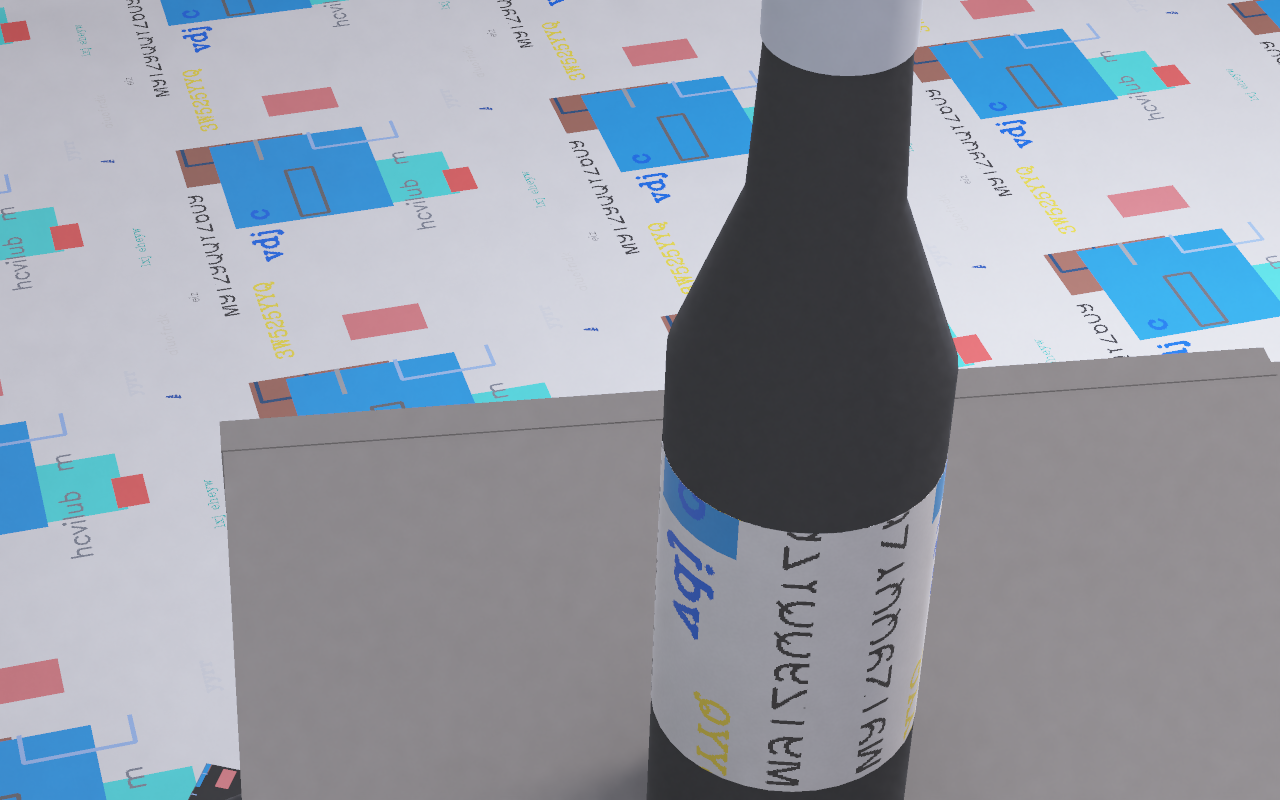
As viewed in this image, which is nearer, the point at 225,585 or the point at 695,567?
the point at 695,567

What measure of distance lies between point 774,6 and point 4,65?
1.535 metres

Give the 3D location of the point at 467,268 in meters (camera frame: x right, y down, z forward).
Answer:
(-0.110, -0.084, 1.796)

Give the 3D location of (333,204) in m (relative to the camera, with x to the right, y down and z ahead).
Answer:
(-0.202, -0.129, 1.847)

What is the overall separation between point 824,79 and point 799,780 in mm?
170

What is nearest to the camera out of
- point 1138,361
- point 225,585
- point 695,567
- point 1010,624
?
point 695,567

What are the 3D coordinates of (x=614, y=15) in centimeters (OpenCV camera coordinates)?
(-1.9, -28.0, 204.5)

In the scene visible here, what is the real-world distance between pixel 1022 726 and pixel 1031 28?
141.8 cm

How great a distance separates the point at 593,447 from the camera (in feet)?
2.514

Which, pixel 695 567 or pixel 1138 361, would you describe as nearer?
pixel 695 567

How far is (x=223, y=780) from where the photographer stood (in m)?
1.391

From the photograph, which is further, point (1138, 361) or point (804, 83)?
point (1138, 361)

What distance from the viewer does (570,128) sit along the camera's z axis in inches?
75.84

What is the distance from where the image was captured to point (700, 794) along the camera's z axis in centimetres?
62.4

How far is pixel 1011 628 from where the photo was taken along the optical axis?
0.715 metres

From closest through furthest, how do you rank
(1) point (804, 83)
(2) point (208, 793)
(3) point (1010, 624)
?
(1) point (804, 83)
(3) point (1010, 624)
(2) point (208, 793)

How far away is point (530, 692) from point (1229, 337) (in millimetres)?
1147

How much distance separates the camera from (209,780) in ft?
4.561

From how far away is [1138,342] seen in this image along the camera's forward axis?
5.758ft

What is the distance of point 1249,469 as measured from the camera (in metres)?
0.767

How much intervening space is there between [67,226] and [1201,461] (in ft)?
3.874

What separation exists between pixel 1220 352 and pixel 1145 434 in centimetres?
4.6

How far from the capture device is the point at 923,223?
1.850m
